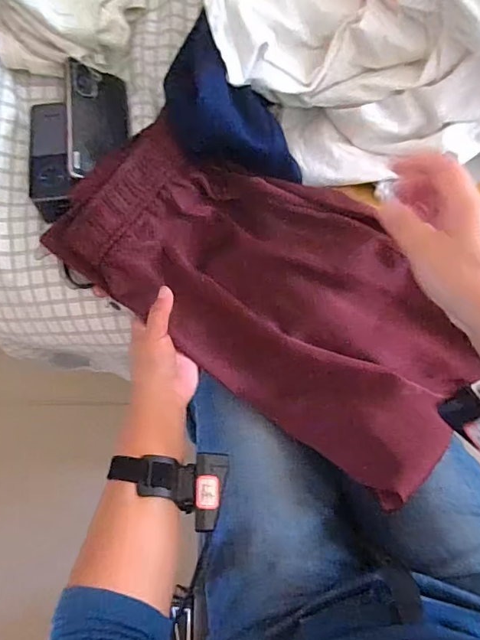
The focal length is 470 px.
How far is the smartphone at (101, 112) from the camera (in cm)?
54.4
